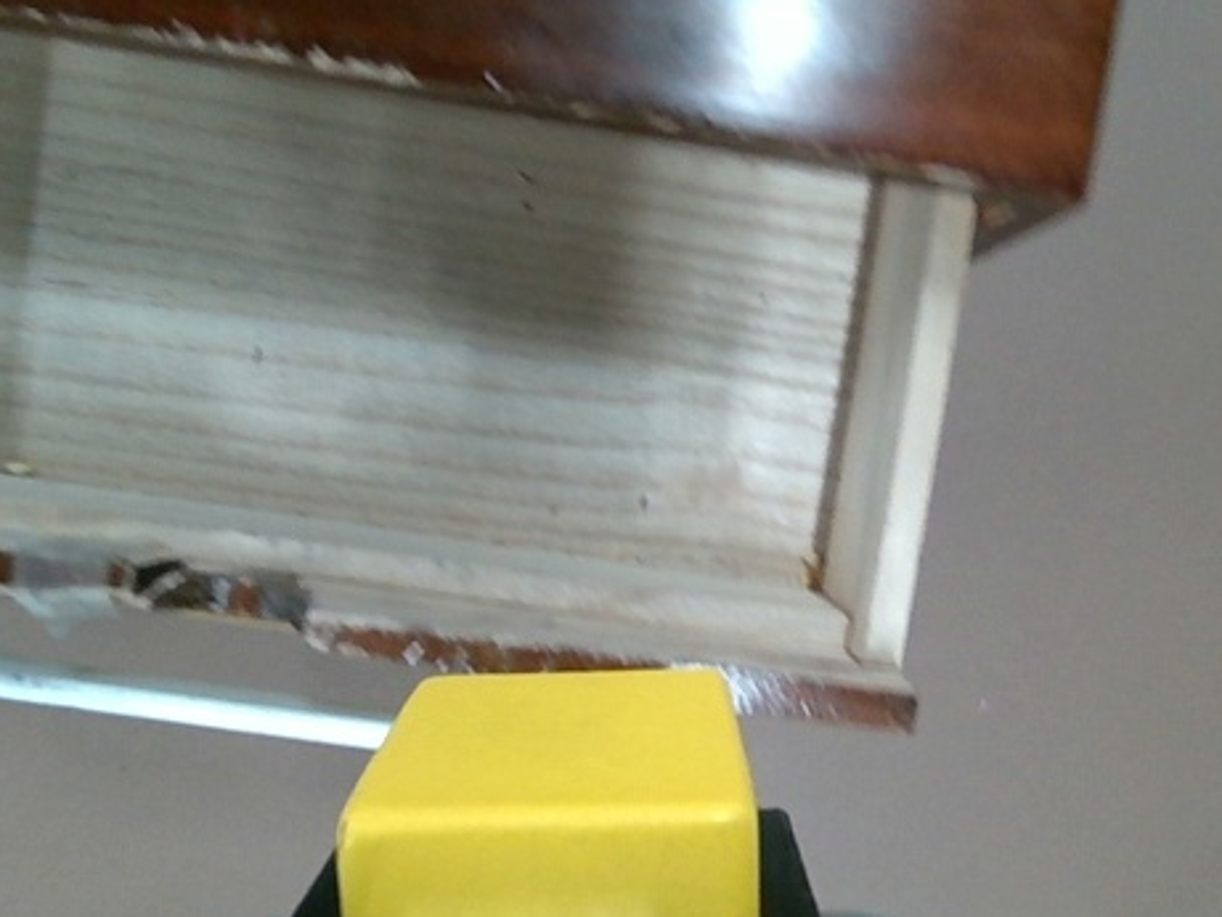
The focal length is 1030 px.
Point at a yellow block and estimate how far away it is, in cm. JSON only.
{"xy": [552, 852], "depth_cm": 11.9}
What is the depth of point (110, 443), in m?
0.292
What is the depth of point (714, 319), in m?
0.298
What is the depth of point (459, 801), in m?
0.122
